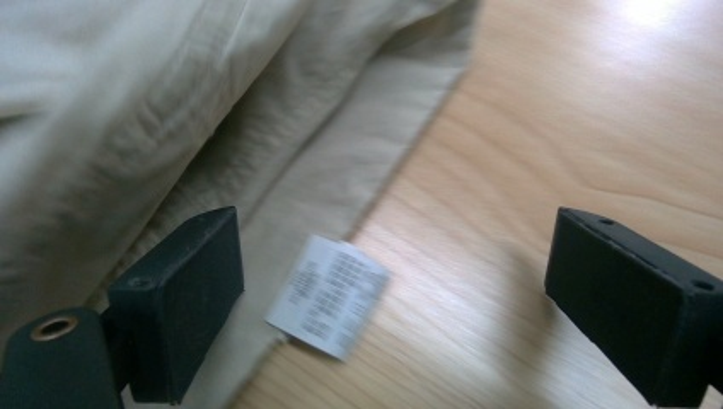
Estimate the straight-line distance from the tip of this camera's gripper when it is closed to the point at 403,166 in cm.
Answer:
2.2

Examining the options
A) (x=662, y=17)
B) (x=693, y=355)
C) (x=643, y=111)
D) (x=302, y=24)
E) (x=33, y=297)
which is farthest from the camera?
(x=662, y=17)

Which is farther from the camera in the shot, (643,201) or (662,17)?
(662,17)

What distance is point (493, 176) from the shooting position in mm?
119

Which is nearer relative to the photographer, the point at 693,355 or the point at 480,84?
the point at 693,355

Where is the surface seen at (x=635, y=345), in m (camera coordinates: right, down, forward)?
(0.048, 0.025, 0.064)

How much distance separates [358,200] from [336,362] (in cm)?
4.7

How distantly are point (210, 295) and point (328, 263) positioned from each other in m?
0.039

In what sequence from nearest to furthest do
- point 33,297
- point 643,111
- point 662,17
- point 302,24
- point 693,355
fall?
point 693,355 → point 33,297 → point 302,24 → point 643,111 → point 662,17

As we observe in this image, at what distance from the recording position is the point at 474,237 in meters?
0.110

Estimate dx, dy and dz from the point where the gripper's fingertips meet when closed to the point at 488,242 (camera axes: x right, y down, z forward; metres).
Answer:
(0.029, 0.005, -0.003)

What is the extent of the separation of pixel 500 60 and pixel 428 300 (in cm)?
9.9

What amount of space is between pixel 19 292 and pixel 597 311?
0.395ft

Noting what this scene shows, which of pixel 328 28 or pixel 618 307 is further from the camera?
pixel 328 28

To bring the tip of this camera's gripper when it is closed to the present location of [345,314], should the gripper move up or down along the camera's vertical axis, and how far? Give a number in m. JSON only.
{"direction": "down", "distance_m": 0.023}

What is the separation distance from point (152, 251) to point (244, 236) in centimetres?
4.2

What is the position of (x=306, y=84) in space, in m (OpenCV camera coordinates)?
(-0.016, -0.036, 0.111)

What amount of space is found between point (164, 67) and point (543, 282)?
0.361ft

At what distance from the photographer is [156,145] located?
85mm

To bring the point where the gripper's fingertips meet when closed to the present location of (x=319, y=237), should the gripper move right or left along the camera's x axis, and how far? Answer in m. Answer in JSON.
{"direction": "left", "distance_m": 0.021}

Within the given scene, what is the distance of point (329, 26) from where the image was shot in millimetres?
110

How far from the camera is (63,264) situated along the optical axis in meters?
0.084

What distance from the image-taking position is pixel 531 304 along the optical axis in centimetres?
10.1

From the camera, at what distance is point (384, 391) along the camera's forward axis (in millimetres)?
91

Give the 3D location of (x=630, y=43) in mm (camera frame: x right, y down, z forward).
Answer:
(107, -64, 147)

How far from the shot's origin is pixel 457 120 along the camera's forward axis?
13.0 cm

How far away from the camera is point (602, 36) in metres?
0.149
